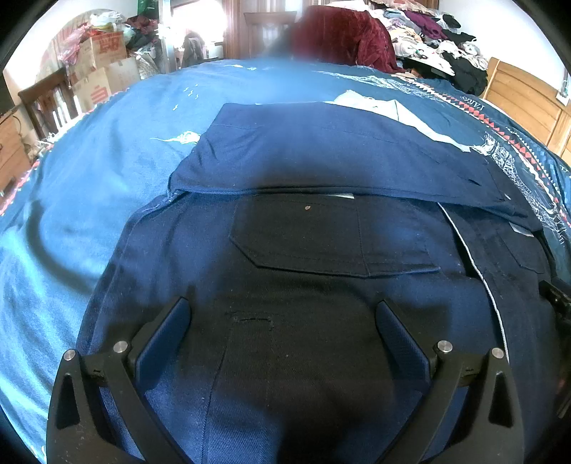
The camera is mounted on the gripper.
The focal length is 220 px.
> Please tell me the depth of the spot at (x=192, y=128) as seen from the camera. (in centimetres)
24.4 cm from the camera.
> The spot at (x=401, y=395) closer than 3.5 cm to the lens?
no
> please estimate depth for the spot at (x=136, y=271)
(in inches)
4.2 in or so.
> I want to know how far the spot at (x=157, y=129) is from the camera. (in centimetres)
The camera is 24.0 cm from the spot at (x=157, y=129).
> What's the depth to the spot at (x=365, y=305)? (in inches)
That's 4.1 in.
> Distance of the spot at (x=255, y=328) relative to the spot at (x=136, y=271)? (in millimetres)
Roughly 77 mm in a straight line.
